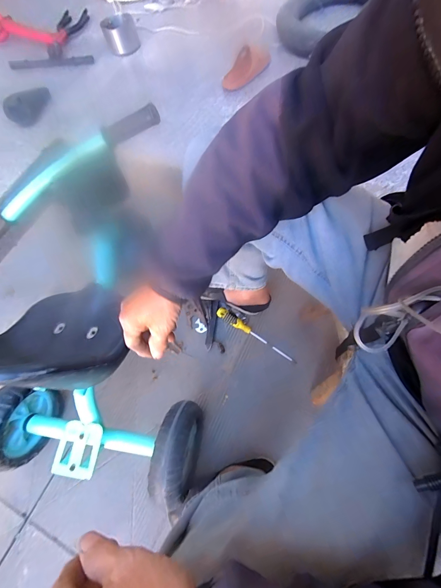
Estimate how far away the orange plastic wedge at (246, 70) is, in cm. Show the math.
Opposite edges: (258, 45), (231, 91)
Real span ≈ 19.4 cm
Span in pixels = √((258 − 231)² + (91 − 45)²) = 53 px
Focal length ≈ 290 px
Distance from the camera = focal length × real span ÷ span in pixels = 290 × 19.4 ÷ 53 = 106.2 cm
